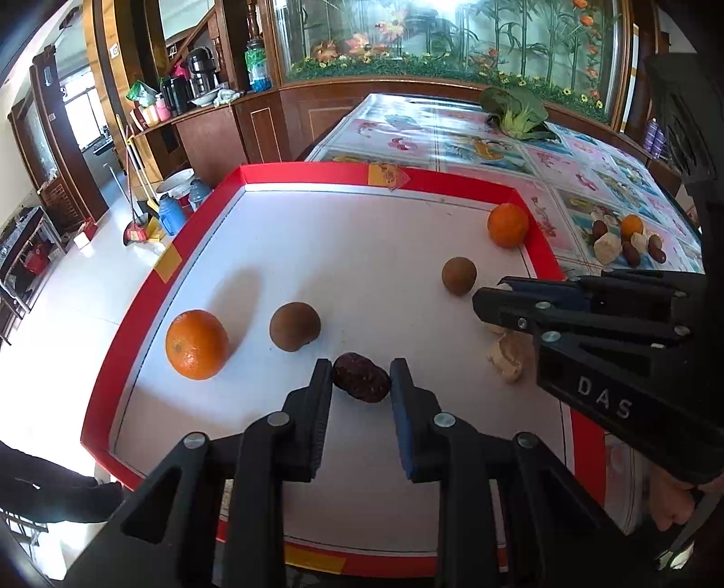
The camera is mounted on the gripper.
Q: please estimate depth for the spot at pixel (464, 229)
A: 20.8 cm
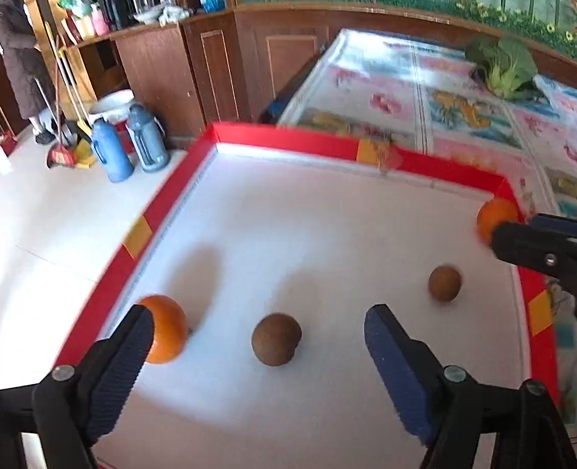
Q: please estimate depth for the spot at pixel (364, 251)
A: 20.3 cm
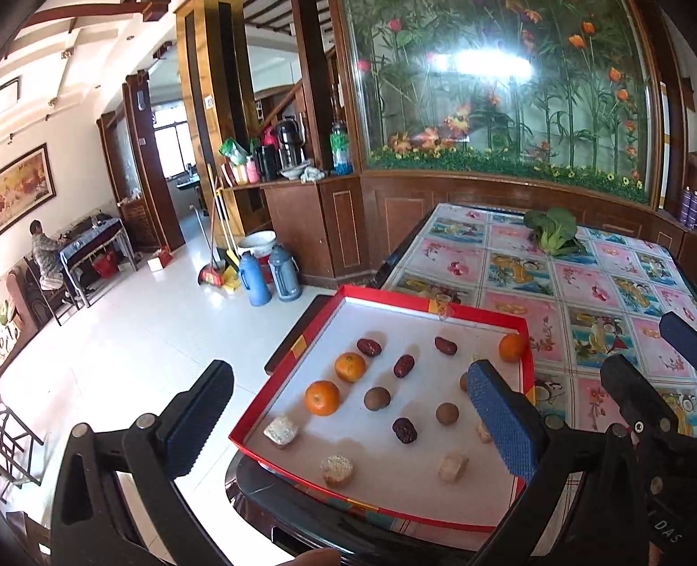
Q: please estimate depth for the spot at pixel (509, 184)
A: 115.3 cm
